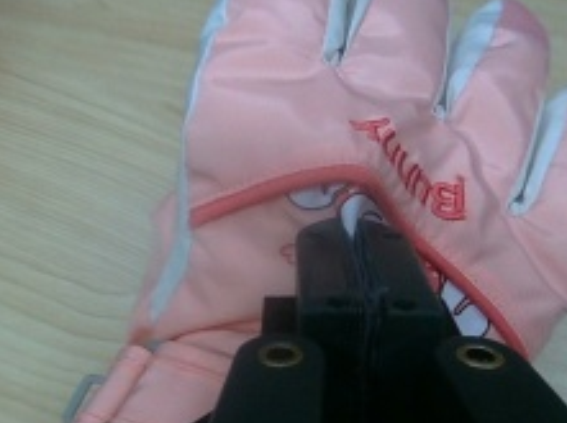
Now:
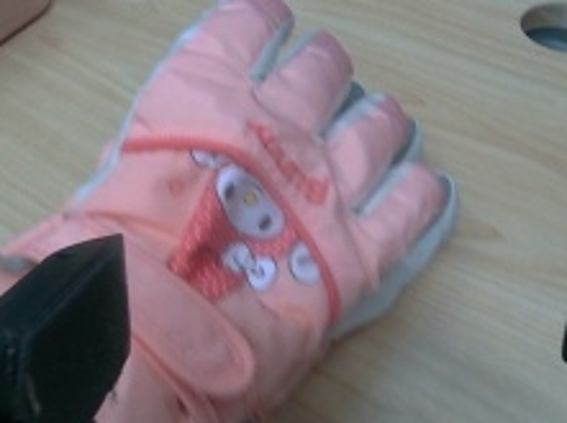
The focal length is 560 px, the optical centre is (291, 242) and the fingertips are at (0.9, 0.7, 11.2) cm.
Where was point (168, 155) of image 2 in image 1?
[257, 211]
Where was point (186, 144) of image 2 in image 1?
[278, 188]
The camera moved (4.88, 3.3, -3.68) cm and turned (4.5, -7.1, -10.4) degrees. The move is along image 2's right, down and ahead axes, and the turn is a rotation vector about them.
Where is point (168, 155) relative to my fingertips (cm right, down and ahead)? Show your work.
Match in image 1: (257, 211)
Lens distortion: small
With the camera's turn undone = (257, 211) rotated by (-4.5, 7.1, 10.4) degrees = (328, 255)
Shift in x = 328 − 168 = 160 px
Pixels from centre = 328 − 291 = 37 px
Depth = (focal length × move right − pixels from centre × move ahead) / shift = (560 × 4.88 − 37 × (-3.68)) / 160 = (2732.8 − (-136.16)) / 160 = 2868.96 / 160 = 17.9 cm
Right of the camera = (x − centre x) × depth / focal length = (168 − 291) × 17.9 / 560 = -3.9 cm
Down from the camera = (y − centre y) × depth / focal length = (155 − 242) × 17.9 / 560 = -2.8 cm
From the fingertips = (right, down, depth) − fingertips = (-3.9, -2.8, 17.9) − (0.9, 0.7, 11.2) = (-4.8, -3.5, 6.7) cm
Between the fingers? no
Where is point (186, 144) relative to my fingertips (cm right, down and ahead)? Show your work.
Match in image 1: (278, 188)
Lens distortion: small
With the camera's turn undone = (278, 188) rotated by (-4.5, 7.1, 10.4) degrees = (353, 237)
Shift in x = 353 − 186 = 167 px
Pixels from centre = 353 − 291 = 62 px
Depth = (focal length × move right − pixels from centre × move ahead) / shift = (560 × 4.88 − 62 × (-3.68)) / 167 = (2732.8 − (-228.16)) / 167 = 2960.96 / 167 = 17.7 cm
Right of the camera = (x − centre x) × depth / focal length = (186 − 291) × 17.7 / 560 = -3.3 cm
Down from the camera = (y − centre y) × depth / focal length = (144 − 242) × 17.7 / 560 = -3.1 cm
From the fingertips = (right, down, depth) − fingertips = (-3.3, -3.1, 17.7) − (0.9, 0.7, 11.2) = (-4.2, -3.8, 6.5) cm
Between the fingers? no
